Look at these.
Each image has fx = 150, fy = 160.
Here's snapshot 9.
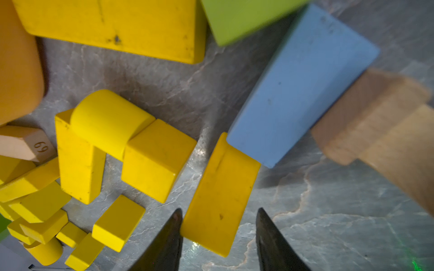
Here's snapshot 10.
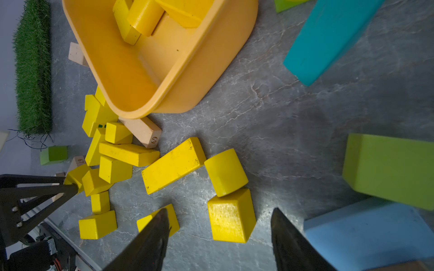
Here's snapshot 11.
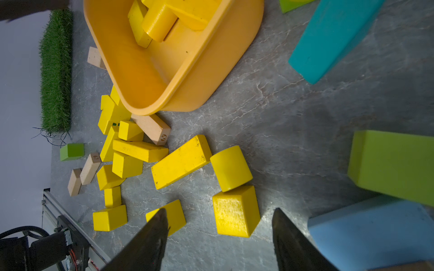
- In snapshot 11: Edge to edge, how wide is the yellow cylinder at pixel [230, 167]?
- The estimated width of the yellow cylinder at pixel [230, 167] is 3 centimetres.
